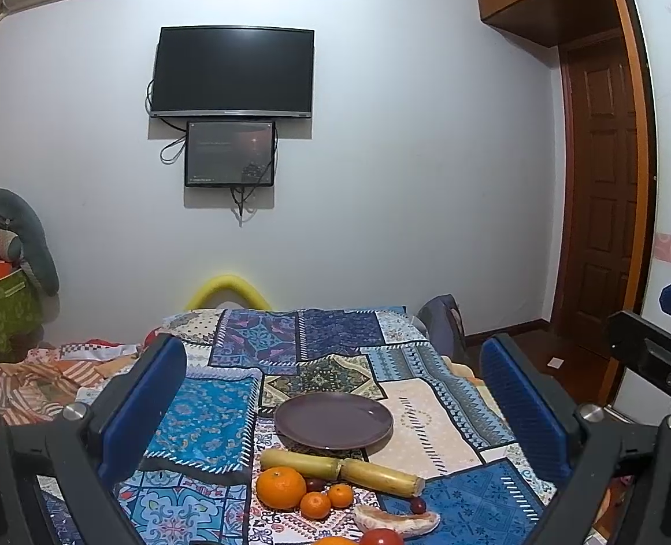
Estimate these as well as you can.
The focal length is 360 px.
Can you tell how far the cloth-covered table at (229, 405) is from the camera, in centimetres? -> About 59.2 centimetres
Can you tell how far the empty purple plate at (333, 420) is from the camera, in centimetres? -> About 57.6 centimetres
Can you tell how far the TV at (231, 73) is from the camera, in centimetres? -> About 131.6 centimetres
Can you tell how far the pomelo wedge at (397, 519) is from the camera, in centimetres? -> About 34.6 centimetres
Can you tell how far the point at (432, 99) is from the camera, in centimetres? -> About 166.2 centimetres
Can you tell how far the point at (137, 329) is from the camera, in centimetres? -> About 152.4 centimetres
